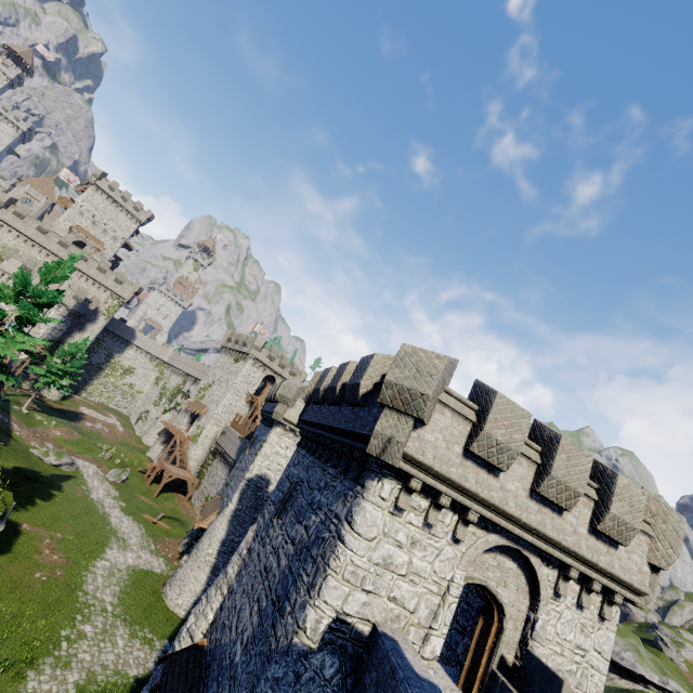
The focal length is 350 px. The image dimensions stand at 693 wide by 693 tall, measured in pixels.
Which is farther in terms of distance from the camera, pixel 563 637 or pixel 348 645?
pixel 563 637

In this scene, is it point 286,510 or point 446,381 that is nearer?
point 446,381

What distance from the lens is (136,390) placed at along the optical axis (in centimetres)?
7319

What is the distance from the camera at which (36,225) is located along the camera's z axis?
52688 millimetres

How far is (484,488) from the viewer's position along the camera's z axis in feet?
31.4

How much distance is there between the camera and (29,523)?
2395 centimetres

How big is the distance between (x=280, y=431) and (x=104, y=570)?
571 inches

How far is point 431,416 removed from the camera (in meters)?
9.34

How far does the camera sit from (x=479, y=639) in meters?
10.2

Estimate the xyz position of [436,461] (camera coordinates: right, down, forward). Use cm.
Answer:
(240, 306, 920)

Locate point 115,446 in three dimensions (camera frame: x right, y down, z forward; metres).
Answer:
(-30.94, 13.41, 46.38)

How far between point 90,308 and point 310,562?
64.3m

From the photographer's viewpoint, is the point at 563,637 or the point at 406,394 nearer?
the point at 406,394

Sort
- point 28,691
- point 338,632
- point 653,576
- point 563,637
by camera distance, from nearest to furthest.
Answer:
point 338,632 → point 563,637 → point 653,576 → point 28,691

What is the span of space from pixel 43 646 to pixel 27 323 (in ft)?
51.8

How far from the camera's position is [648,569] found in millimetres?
11117

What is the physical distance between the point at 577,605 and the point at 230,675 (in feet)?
34.8

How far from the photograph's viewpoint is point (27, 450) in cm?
3456

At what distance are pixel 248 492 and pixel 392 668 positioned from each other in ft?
70.5

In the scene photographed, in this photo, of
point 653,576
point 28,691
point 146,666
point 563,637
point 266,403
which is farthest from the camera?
point 266,403

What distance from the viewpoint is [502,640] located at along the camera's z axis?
9812 millimetres

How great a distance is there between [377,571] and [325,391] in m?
8.32

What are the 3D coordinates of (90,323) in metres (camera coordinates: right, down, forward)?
(-43.84, -3.99, 59.31)
